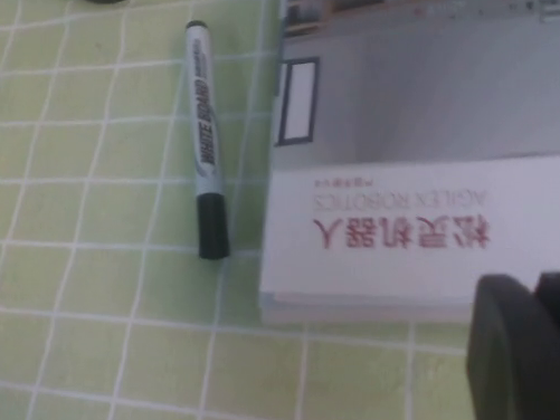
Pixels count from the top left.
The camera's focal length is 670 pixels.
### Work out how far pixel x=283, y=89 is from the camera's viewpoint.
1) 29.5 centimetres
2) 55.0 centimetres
1

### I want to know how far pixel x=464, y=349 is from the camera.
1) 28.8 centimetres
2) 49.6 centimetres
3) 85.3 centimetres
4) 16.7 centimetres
1

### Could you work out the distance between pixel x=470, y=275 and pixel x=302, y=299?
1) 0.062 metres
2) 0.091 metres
1

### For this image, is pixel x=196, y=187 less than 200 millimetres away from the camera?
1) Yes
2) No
2

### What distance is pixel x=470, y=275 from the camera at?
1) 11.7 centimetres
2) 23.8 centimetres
2

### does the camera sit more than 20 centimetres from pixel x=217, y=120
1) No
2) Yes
2

